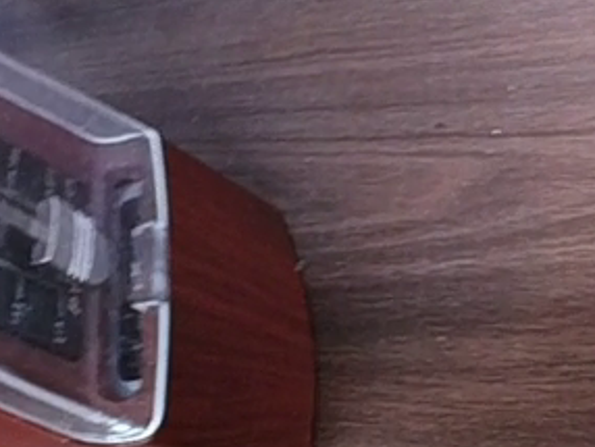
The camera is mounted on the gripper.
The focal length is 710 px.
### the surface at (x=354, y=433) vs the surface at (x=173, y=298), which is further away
It's the surface at (x=354, y=433).

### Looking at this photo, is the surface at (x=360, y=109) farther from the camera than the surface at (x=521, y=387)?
yep

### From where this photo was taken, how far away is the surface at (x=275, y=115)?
It's roughly 246 mm from the lens.

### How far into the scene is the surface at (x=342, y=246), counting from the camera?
Somewhere near 215 mm.

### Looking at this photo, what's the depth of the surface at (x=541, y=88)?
It's roughly 211 mm from the lens.

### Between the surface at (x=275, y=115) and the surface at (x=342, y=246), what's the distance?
Roughly 58 mm in a straight line.

